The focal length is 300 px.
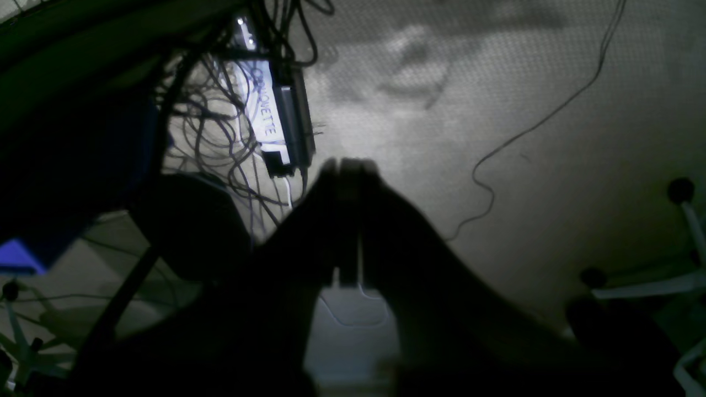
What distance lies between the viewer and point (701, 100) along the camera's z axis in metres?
0.692

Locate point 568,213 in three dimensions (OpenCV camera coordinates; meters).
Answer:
(0.635, 0.043, 0.888)

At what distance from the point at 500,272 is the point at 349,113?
759 mm

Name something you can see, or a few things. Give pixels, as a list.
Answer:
- labelled white strip [265,105]

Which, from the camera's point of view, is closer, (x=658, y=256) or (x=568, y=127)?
(x=568, y=127)

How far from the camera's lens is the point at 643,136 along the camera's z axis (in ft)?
2.441

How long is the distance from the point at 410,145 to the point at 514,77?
267 mm

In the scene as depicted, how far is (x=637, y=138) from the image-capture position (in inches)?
29.43

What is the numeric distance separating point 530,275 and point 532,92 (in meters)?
0.662

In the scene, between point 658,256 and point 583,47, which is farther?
point 658,256

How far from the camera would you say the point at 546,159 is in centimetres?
77.8

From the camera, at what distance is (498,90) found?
674 mm

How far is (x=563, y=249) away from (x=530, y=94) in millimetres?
573

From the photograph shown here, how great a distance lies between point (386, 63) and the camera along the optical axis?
636 millimetres

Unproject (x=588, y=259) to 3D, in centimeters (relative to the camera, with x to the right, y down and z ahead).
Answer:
(78.8, 20.5, 100.9)

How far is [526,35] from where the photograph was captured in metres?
0.607

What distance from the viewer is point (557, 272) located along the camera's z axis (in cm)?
104.3
